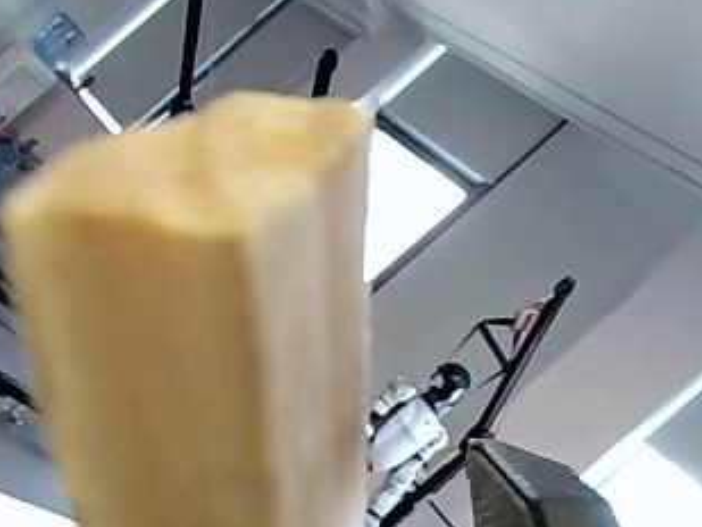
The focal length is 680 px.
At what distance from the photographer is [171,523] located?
4.5 cm

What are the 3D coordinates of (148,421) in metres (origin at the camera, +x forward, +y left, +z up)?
(0.043, 0.013, -0.010)

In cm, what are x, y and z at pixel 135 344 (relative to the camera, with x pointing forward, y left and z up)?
(4.2, 1.3, -0.5)

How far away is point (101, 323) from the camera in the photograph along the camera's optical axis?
0.04m

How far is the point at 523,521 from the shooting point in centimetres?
7.0

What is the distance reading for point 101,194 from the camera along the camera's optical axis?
0.04 meters

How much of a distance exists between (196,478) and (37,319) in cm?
1.4

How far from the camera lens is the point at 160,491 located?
4.5 cm

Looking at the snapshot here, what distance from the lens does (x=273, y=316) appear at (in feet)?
0.14

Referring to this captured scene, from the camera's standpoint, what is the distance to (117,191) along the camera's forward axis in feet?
0.14

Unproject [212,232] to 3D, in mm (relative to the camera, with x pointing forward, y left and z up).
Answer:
(41, 8, 2)

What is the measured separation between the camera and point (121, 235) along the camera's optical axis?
0.04m

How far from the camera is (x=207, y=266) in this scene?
0.135 feet

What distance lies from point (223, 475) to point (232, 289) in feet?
0.04
